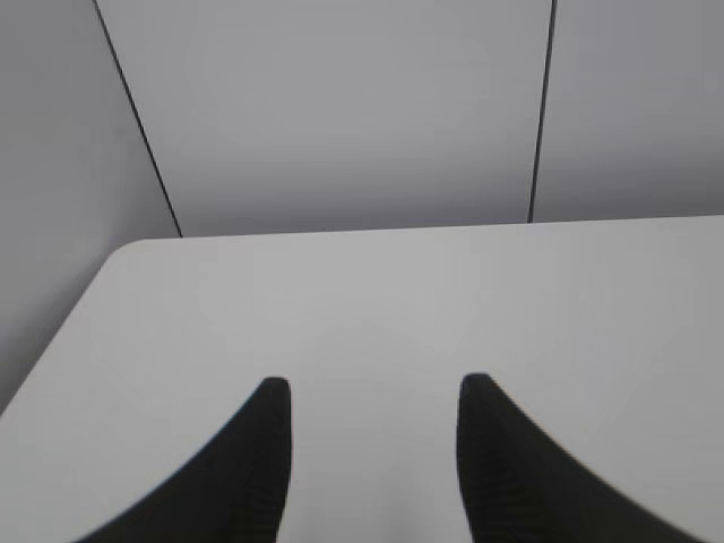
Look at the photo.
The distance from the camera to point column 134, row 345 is 411 mm.
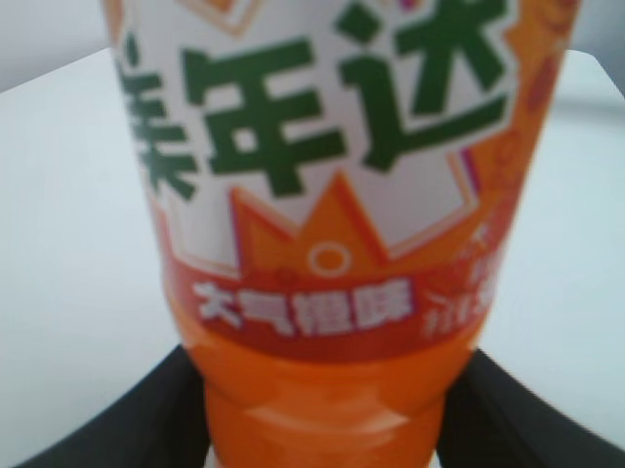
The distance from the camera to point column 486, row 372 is 92 mm.
